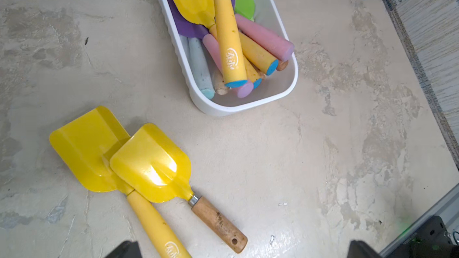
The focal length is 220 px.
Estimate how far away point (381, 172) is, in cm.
42.4
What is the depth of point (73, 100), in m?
0.260
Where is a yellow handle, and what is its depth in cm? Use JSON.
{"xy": [175, 256], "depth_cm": 23.9}
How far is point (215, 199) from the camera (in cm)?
29.9
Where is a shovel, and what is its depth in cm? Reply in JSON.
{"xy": [84, 142], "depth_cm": 24.1}
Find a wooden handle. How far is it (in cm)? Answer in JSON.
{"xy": [206, 211], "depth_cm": 27.0}
